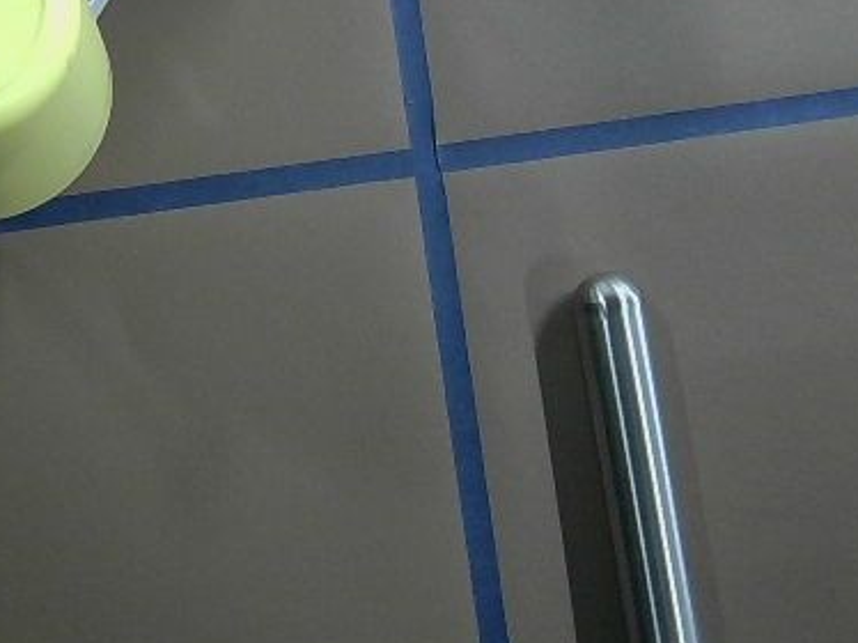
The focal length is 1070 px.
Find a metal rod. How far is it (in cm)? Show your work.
Position in the image: (611, 308)
Endpoints: (621, 517), (677, 507)
Apparent size = √((677 - 621)² + (517 - 507)²) = 57 px
Real size ≈ 1.9 cm
Distance = focal length · real size / apparent size = 1070 · 1.9 / 57 = 35.7 cm
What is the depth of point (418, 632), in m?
0.365
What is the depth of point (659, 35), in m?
0.370
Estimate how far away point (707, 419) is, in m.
0.366
